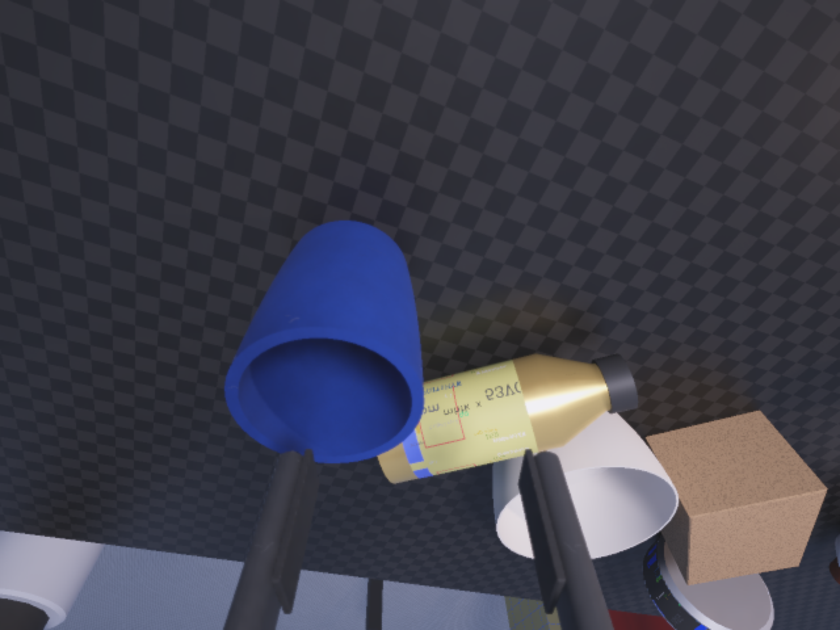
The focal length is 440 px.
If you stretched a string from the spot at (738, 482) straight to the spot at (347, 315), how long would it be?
26.9 cm

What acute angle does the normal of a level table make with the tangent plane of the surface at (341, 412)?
1 degree

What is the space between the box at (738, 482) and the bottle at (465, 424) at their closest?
8.0 cm

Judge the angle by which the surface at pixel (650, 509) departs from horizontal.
86 degrees

